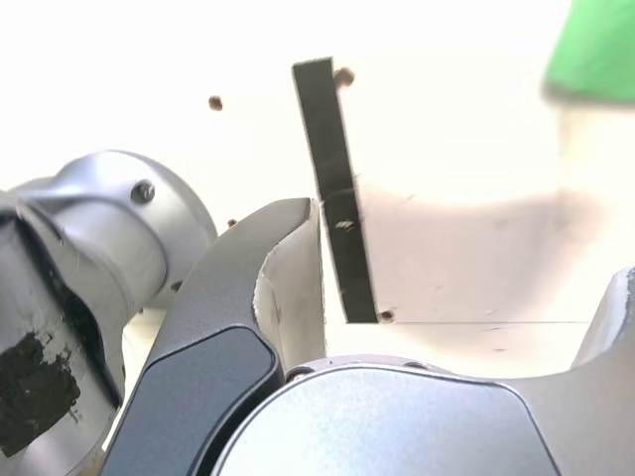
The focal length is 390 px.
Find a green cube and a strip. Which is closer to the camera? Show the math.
Green cube: pixel (595, 50), depth ≈ 14.6 cm
Strip: pixel (334, 187), depth ≈ 19.6 cm
Depths: 14.6 < 19.6
Answer: green cube
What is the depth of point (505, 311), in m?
0.21
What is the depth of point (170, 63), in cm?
18.2
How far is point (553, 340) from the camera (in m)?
0.21
